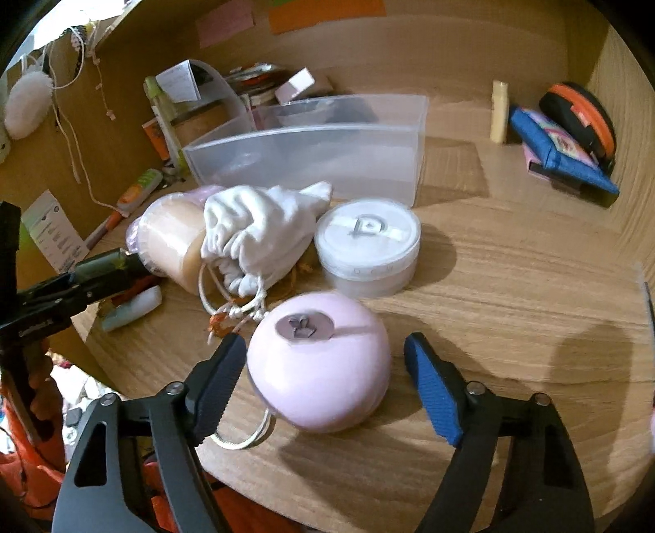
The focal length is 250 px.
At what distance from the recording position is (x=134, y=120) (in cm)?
32.6

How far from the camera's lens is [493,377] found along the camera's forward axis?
0.10 metres

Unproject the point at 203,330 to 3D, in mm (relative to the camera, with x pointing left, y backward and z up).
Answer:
(79, -150, -38)

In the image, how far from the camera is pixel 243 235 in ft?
0.42

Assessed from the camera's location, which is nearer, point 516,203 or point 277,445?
point 277,445

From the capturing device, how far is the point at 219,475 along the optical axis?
0.09 m

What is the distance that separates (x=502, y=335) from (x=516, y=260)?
0.218 ft

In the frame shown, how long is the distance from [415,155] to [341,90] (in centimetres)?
30.8

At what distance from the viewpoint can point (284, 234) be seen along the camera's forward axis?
141 mm

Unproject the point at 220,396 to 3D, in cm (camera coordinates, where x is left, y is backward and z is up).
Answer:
(3.8, -7.9, -4.5)

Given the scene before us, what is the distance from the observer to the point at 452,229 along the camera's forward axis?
0.17m

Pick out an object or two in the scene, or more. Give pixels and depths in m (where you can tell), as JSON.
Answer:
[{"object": "desk", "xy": [511, 262], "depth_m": 0.141}, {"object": "clear plastic bin", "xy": [310, 160]}, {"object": "round pink case", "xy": [319, 364], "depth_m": 0.083}]

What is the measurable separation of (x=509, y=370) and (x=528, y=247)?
105mm

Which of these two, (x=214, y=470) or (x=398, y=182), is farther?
(x=398, y=182)

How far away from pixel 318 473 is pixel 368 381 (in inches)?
2.07

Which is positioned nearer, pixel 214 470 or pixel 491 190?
pixel 214 470

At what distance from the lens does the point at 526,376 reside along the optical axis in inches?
3.55

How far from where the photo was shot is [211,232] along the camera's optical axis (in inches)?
5.35
